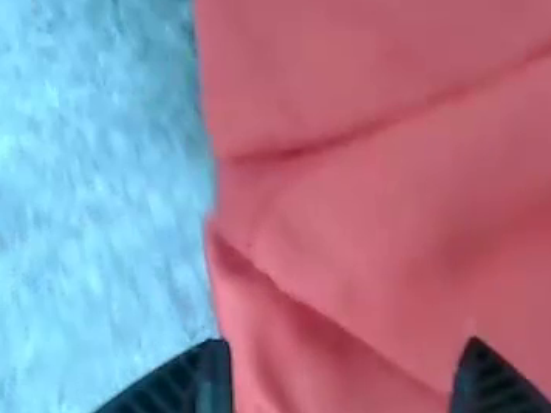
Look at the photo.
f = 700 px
The range from the camera to point (491, 28) is 144 mm.
The range from the camera to point (373, 226) is 151 mm.
The range from the camera to point (318, 294) is 156 mm.
The range from the camera to point (403, 62) is 146 mm.
The range from the camera to point (51, 283) is 162 mm.
The range from the camera to point (434, 82) is 145 mm.
